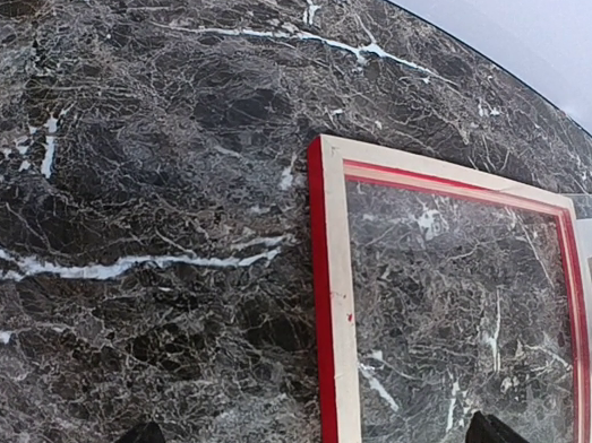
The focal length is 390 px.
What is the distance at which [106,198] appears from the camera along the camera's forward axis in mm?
198

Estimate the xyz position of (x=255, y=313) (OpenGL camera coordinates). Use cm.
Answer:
(-2.3, -5.2, -21.4)

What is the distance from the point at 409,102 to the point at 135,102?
0.224 meters

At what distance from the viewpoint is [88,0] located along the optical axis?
0.225 m

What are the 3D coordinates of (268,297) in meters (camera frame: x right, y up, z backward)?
(-0.016, -0.044, -0.220)

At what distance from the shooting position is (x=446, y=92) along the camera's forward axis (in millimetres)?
350

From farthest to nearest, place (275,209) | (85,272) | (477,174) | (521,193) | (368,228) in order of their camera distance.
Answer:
(521,193) → (477,174) → (368,228) → (275,209) → (85,272)

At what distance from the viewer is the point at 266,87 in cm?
26.2

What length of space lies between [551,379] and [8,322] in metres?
0.444

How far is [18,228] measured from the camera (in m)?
0.173

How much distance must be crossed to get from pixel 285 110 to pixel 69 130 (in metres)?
0.143

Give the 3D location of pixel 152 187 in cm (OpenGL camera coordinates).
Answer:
(-8.2, 2.0, -21.1)

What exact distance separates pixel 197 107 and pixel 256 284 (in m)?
0.117

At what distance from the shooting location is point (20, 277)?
0.549 feet

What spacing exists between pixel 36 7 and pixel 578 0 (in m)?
0.537

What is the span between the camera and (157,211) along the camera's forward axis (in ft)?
0.684

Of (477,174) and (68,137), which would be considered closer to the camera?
(68,137)

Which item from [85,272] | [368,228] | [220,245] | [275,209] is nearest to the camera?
[85,272]

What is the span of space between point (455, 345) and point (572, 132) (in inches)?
16.98

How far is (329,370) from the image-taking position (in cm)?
21.0

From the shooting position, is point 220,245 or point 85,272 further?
point 220,245

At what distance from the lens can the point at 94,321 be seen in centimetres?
17.8
